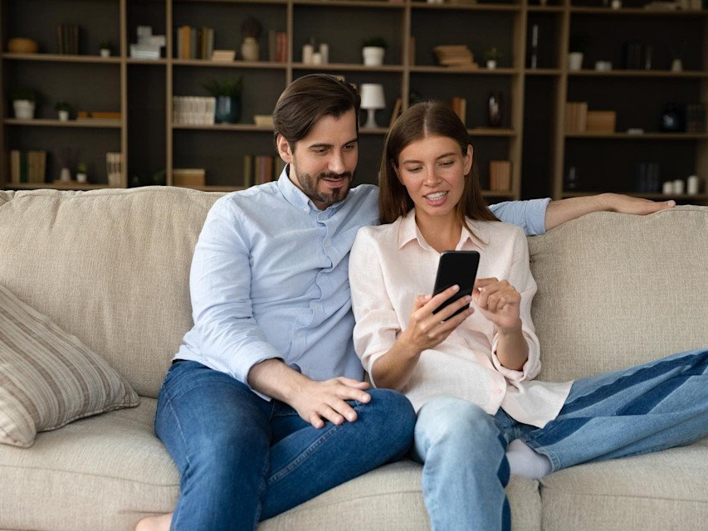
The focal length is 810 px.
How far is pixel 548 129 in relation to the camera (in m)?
5.65

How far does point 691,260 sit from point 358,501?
3.55 feet

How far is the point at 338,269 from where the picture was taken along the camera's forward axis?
187 centimetres

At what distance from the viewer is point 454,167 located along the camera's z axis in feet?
5.98

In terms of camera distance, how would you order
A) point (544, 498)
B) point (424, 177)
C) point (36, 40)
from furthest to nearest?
point (36, 40) → point (424, 177) → point (544, 498)

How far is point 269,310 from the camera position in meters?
1.82

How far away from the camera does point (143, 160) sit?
17.8 feet

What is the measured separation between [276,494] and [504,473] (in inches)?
15.7

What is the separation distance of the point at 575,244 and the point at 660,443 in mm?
584

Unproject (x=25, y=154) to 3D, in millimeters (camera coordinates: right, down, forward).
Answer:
(-2100, -708, 5154)

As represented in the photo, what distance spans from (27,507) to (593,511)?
1.04 m

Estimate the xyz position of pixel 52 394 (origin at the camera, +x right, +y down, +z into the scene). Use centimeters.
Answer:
(-59, 25, 159)

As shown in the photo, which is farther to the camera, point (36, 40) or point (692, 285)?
point (36, 40)

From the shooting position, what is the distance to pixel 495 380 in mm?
1684

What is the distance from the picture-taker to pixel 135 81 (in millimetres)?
5342

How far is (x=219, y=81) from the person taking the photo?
212 inches

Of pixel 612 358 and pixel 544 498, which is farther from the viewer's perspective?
pixel 612 358

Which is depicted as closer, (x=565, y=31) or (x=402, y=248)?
(x=402, y=248)

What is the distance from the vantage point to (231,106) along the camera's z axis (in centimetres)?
525

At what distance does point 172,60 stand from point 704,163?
3647 millimetres

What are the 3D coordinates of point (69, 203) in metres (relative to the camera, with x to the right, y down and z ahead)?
(-0.73, -0.16, 2.08)

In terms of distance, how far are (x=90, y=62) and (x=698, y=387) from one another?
4.65 meters

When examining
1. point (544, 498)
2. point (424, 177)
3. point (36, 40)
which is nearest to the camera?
point (544, 498)
